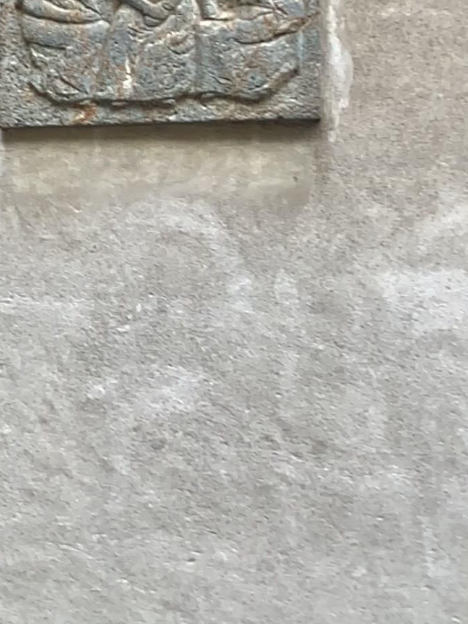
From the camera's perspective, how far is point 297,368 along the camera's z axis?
2.51 metres

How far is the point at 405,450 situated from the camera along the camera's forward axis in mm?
2481

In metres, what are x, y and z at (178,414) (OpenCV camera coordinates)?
(-0.13, 0.23, 2.55)

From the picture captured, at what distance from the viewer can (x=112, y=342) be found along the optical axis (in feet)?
8.42

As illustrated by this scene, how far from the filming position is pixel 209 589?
2.56 m

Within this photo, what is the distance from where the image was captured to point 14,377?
8.54 ft

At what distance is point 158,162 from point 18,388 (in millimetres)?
628

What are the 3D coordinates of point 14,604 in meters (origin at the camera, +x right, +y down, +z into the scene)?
(-0.51, 0.67, 2.63)

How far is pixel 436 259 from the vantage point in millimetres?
2451

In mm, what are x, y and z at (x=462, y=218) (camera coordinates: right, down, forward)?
(502, -207, 2440)

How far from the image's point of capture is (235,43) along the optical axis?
96.7 inches

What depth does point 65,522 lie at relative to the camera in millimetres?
2599

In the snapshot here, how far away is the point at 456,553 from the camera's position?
248 cm
